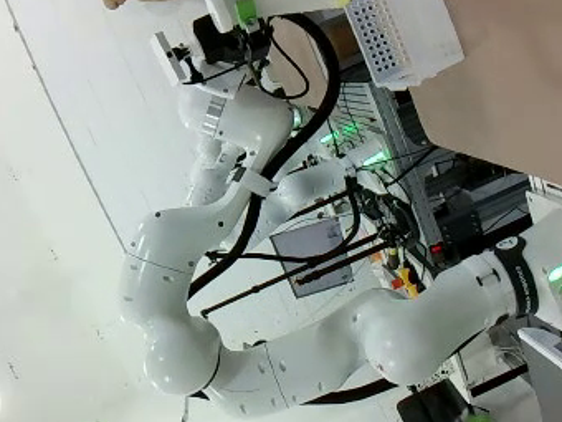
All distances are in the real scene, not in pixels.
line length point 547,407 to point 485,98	75 centimeters
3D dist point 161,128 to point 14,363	232 centimeters
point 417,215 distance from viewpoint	194 centimeters
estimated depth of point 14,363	457 centimeters
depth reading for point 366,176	204 centimeters
